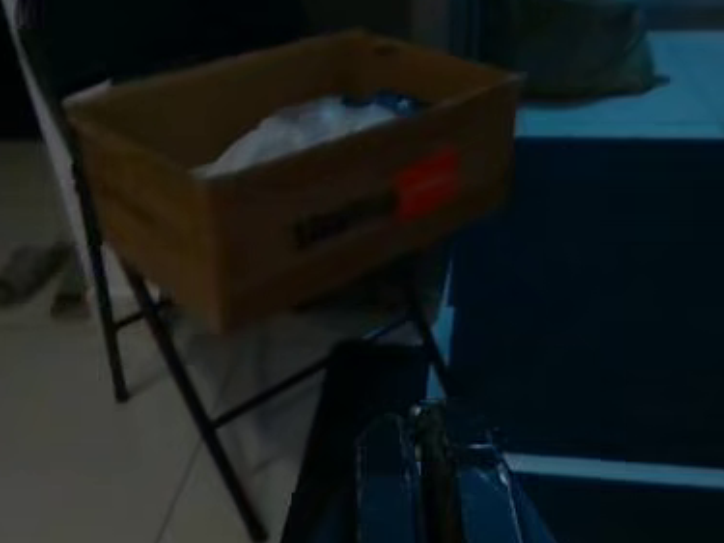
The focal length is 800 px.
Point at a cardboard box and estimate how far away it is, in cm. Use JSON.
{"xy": [261, 240], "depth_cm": 78.6}
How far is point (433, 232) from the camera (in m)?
0.947
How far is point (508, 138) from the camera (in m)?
0.963
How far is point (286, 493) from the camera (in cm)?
115.9
